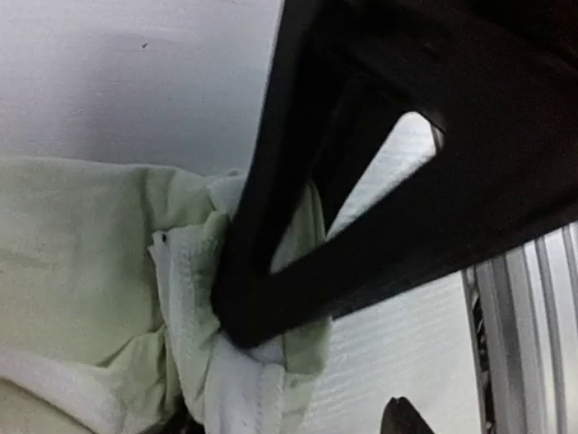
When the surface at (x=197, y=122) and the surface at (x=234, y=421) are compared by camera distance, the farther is the surface at (x=197, y=122).
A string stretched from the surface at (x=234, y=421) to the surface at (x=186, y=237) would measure 40 millimetres.
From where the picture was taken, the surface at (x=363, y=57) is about 69 millimetres away.
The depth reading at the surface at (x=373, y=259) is 65 millimetres.
